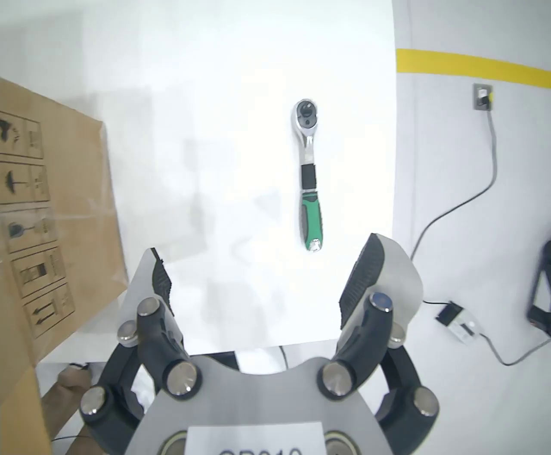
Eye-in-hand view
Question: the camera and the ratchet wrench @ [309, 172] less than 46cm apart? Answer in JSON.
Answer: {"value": true}

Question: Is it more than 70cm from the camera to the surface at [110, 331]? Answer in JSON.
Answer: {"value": false}

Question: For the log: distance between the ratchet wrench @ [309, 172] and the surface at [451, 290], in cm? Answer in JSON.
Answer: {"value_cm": 129.5}

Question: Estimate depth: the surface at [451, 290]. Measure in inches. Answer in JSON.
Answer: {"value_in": 42.4}

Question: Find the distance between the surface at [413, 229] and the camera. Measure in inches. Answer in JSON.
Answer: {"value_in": 40.2}

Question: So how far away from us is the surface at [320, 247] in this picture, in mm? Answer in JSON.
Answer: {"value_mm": 303}

